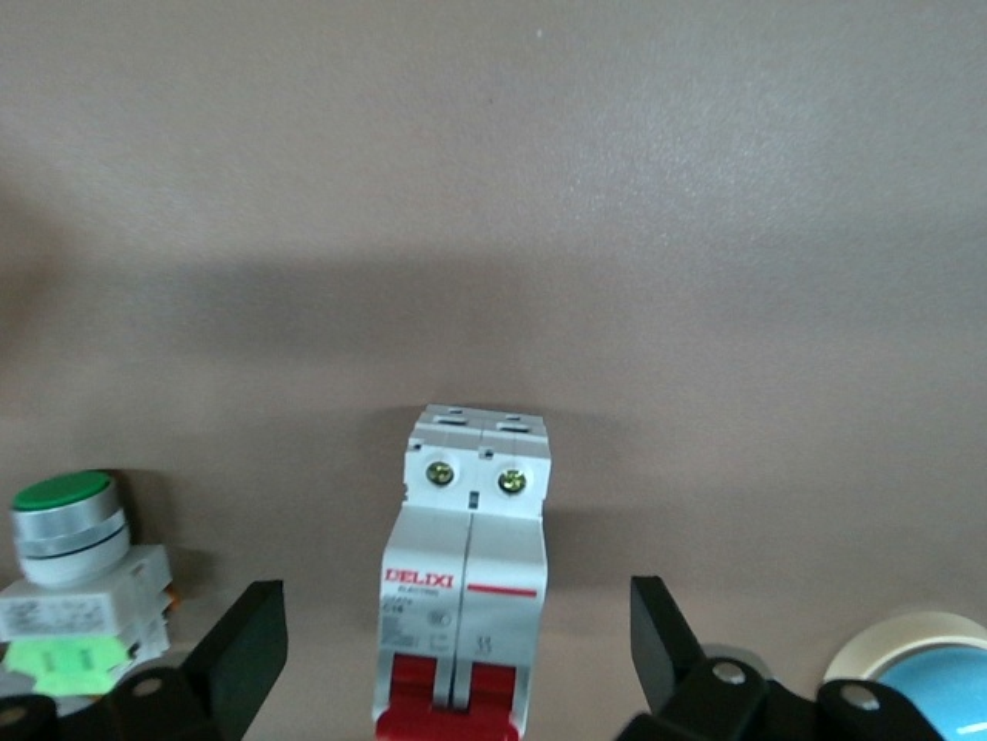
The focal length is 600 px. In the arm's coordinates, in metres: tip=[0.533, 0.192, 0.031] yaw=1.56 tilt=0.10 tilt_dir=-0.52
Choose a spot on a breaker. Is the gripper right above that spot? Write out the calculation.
Breaker: at (464, 570)
Spot straight below the gripper: (457, 590)
Error right in the image ≈ 0.005 m
Error up in the image ≈ 0.023 m
Image right, in the arm's axes = (cos(yaw), sin(yaw)) = (cos(1.56), sin(1.56)) = (0.011, 1.000)
Image up, in the arm's axes = (-sin(yaw), cos(yaw)) = (-1.000, 0.011)
Move = error right × image right + error up × image up = 0.005 × (0.011, 1.000) + 0.023 × (-1.000, 0.011) = (-0.023, 0.005) m
Target = tip + move = (0.533, 0.192) + (-0.023, 0.005) = (0.510, 0.197) m
Length of the move = √((-0.023)² + 0.005²) = 0.024 m
Lined up (within 0.02 m)? 0.024 ≥ 0.02, so no
